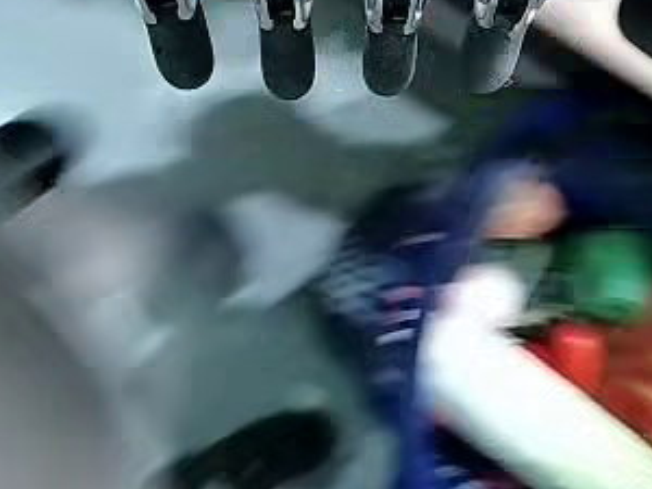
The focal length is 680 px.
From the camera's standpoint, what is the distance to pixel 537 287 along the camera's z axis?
607 mm

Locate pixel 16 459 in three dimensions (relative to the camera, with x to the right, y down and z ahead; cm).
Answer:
(-6.4, 4.5, 14.5)

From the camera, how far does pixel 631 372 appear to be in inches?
23.33

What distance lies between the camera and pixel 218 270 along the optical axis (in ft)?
2.362

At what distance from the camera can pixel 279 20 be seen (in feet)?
0.528

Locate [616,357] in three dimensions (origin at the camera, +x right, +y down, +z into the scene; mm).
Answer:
(261, 102, 608)

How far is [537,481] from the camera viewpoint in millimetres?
483

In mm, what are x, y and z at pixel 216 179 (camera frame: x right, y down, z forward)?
(-113, -67, 710)

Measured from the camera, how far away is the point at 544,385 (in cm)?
48.8

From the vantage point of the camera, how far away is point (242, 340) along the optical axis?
735 millimetres

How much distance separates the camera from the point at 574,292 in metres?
0.606

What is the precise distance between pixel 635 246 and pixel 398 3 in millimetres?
510

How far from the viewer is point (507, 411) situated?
0.476 meters

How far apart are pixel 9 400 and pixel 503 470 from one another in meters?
0.409
